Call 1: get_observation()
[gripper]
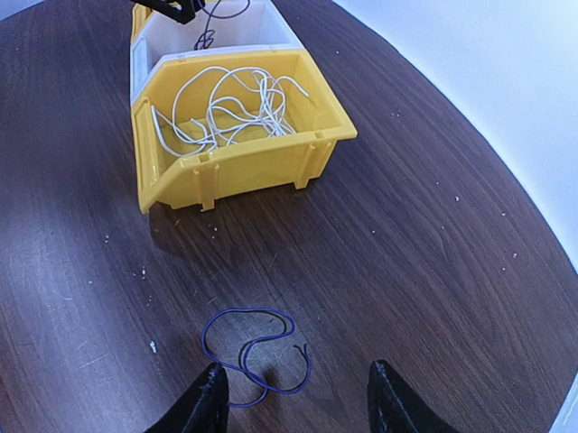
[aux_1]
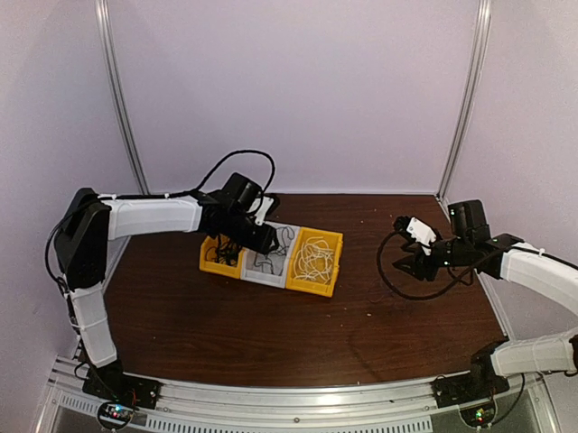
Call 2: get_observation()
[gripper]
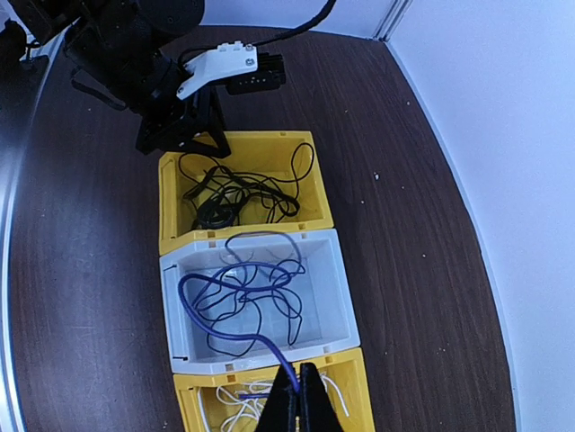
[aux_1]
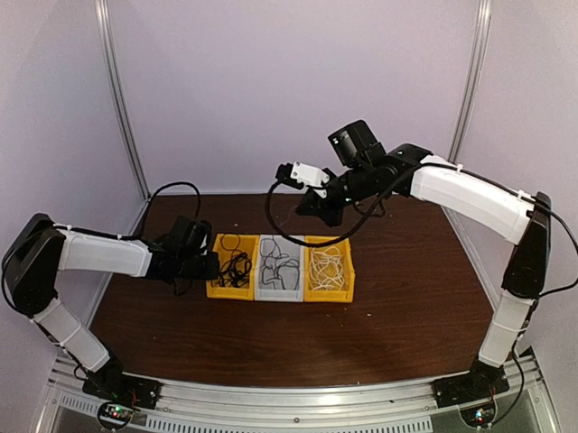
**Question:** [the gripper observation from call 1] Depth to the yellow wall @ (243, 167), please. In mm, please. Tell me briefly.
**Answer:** Approximately 229 millimeters.

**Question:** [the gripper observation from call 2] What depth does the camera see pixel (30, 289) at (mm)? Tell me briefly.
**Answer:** That's 263 millimeters.

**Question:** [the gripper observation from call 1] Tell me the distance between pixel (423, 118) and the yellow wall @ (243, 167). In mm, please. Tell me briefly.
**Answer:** They're about 296 millimeters apart.

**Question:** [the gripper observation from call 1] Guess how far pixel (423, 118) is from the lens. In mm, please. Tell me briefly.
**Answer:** About 396 millimeters.

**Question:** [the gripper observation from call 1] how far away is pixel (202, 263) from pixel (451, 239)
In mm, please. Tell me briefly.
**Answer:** About 259 millimeters apart.

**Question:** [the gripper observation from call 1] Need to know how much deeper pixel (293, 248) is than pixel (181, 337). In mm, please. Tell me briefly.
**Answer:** Estimated 54 millimeters.

